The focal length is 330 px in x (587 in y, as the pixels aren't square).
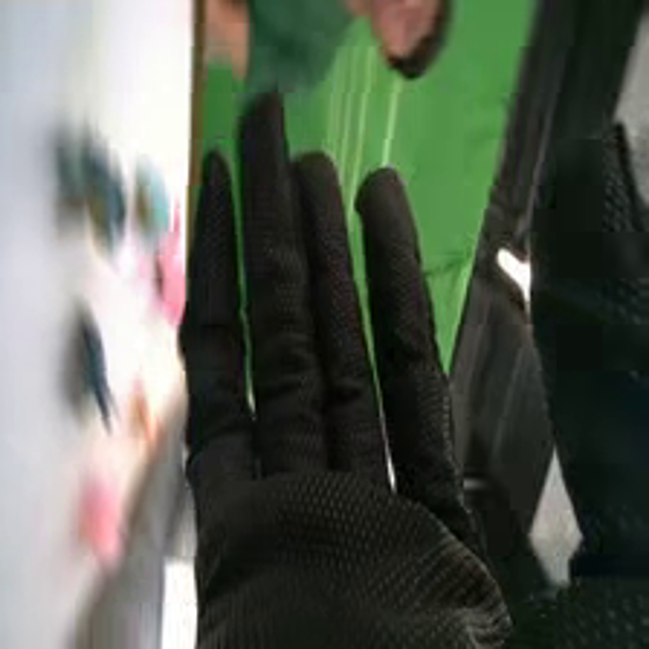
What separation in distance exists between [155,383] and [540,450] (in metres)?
2.54

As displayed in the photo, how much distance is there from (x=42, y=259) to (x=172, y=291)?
0.16 m

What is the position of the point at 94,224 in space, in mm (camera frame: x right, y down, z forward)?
(-141, -33, 196)

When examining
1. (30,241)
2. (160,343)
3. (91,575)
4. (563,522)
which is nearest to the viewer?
(30,241)

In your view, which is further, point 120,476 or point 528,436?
point 528,436

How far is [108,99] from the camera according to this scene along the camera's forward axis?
0.782ft

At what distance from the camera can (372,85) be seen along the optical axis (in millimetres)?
1411

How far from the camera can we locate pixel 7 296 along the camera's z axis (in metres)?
0.17

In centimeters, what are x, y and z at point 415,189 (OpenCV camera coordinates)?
(41.0, -34.7, 152.2)

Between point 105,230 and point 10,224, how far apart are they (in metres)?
0.04

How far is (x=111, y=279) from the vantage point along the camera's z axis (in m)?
0.26

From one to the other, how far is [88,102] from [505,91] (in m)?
1.69

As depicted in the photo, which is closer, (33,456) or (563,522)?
(33,456)

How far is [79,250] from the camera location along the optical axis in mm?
220

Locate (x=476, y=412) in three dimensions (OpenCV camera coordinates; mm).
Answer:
(1307, 447, 2864)

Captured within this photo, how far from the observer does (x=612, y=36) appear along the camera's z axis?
2.00 m

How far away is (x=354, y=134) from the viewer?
1454 millimetres

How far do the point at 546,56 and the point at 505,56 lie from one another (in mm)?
1336

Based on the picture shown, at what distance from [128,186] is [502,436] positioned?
2815mm

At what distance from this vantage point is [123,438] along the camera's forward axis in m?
0.31

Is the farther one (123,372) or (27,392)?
(123,372)

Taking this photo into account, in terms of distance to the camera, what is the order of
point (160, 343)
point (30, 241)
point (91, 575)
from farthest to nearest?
1. point (160, 343)
2. point (91, 575)
3. point (30, 241)

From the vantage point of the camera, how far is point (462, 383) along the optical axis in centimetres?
307.6
